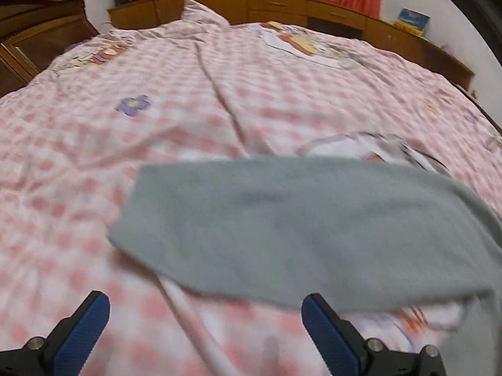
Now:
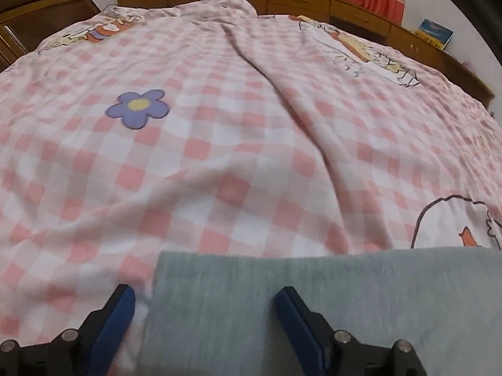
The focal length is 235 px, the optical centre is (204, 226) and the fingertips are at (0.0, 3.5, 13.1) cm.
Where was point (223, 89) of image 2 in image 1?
[181, 91]
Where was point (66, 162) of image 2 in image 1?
[95, 133]
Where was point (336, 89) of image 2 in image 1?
[259, 79]
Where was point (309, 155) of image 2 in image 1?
[220, 116]
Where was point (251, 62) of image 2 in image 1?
[205, 71]
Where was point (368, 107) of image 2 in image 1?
[282, 86]
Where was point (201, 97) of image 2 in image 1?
[168, 97]
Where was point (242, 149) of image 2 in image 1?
[186, 118]
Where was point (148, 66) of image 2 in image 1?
[138, 81]
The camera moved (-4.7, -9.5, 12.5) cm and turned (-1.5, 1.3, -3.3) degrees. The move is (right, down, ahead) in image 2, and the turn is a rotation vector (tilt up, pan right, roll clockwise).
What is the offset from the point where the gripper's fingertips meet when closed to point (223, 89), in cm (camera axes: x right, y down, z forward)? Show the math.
Match in image 1: (181, 91)
Lens distortion: too large to triangulate
Depth by eye ≈ 18.0 cm
Right of the camera ≈ 1.7 cm
Down from the camera ≈ -12.1 cm
From the fingertips = (right, down, depth) - fingertips = (1.7, -12.1, 18.0) - (0.0, 3.5, 13.1) = (1.7, -15.6, 4.9) cm
Would closing now pinch that exact spot? no
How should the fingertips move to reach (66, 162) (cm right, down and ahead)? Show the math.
Match in image 1: (95, 133)
Lens distortion: too large to triangulate
Depth by eye ≈ 14.1 cm
Right of the camera ≈ -9.8 cm
Down from the camera ≈ -4.6 cm
From the fingertips = (right, down, depth) - fingertips = (-9.8, -4.6, 14.1) - (0.0, 3.5, 13.1) = (-9.8, -8.1, 1.0) cm
Would closing now pinch that exact spot? no
